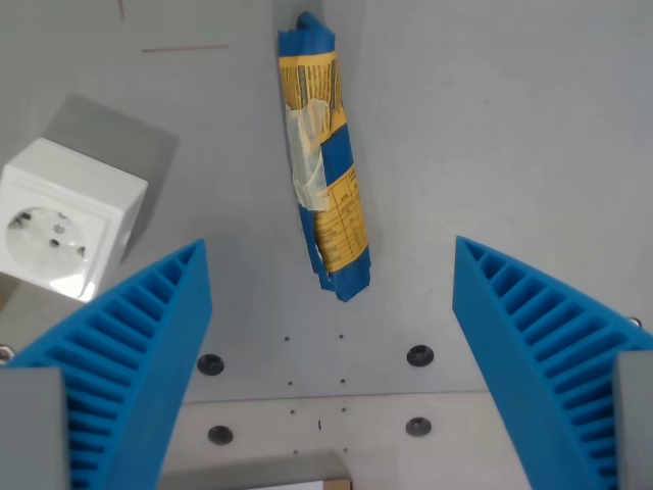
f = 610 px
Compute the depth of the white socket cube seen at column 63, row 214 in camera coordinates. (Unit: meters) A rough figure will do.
It's 0.32 m away.

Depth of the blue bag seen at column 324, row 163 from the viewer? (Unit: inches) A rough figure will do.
About 13 in.

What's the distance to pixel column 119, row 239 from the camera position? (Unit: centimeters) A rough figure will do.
Maybe 34 cm.

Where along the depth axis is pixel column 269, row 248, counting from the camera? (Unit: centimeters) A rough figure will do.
Roughly 38 cm from the viewpoint.

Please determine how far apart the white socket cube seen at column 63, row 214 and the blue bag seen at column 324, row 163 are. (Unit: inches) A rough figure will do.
The distance is about 5 in.

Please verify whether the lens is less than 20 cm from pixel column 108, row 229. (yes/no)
no

